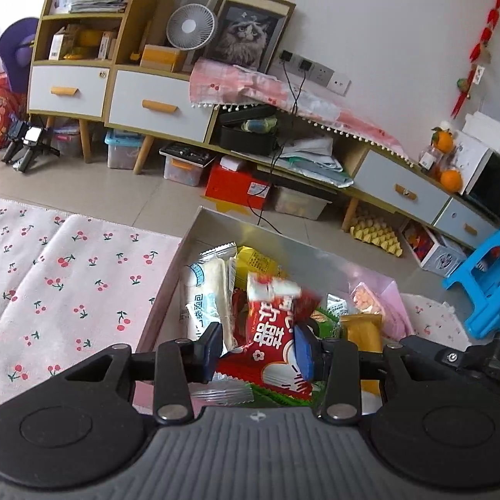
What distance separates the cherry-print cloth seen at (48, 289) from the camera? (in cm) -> 20.0 centimetres.
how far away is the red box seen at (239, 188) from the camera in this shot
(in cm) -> 100.0 centimetres.
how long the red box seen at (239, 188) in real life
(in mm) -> 219 millimetres.
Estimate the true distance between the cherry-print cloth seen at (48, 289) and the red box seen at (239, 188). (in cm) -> 85.7 centimetres.
